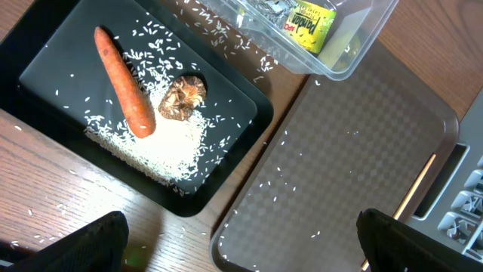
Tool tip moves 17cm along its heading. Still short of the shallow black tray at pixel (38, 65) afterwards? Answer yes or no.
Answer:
yes
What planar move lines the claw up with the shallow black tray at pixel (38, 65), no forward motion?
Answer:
Translate 23.6cm to the left and 2.3cm up.
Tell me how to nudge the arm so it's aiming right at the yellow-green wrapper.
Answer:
9.0cm to the right and 7.0cm up.
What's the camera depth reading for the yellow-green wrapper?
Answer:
Roughly 32.3cm from the viewpoint.
